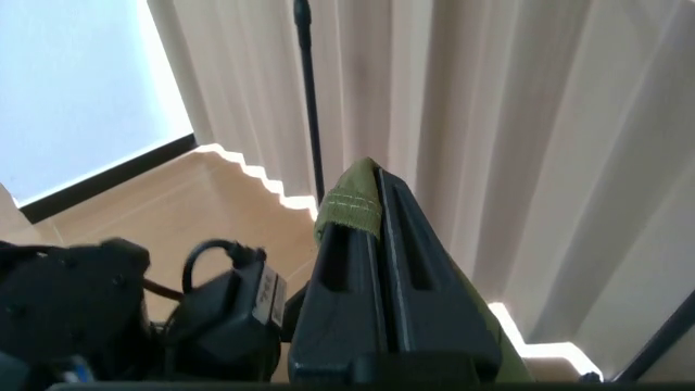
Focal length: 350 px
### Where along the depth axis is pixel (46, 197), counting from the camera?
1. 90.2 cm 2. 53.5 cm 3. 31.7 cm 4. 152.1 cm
4

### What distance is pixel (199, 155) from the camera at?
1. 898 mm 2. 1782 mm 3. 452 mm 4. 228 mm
2

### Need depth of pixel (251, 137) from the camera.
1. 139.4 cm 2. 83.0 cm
1

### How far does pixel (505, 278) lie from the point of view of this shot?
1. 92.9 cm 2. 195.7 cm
1

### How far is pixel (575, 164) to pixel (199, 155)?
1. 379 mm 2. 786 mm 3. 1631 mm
3

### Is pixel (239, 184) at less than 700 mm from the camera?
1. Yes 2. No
2

